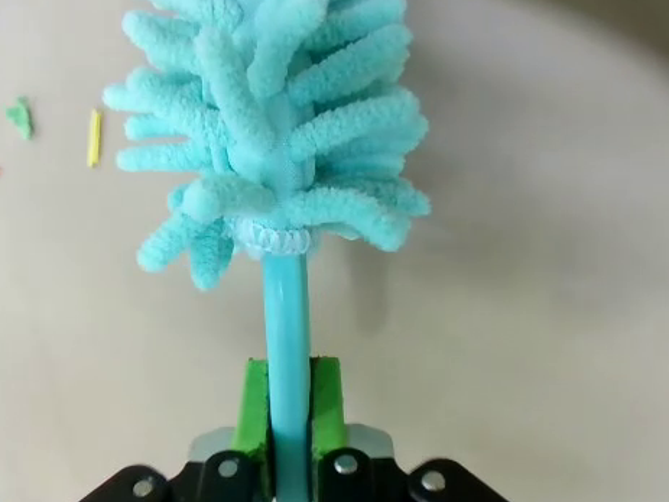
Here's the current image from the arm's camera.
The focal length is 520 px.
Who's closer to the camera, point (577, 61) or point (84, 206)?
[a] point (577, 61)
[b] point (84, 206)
[a]

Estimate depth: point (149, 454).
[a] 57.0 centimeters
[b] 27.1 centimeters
[b]

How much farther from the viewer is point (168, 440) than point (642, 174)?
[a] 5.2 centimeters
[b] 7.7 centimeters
[b]

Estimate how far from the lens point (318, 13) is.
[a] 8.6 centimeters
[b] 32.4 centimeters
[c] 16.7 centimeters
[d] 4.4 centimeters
[a]

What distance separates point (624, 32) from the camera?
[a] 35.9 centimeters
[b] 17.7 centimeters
[b]

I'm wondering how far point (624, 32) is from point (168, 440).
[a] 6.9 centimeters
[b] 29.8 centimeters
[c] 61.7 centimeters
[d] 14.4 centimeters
[b]

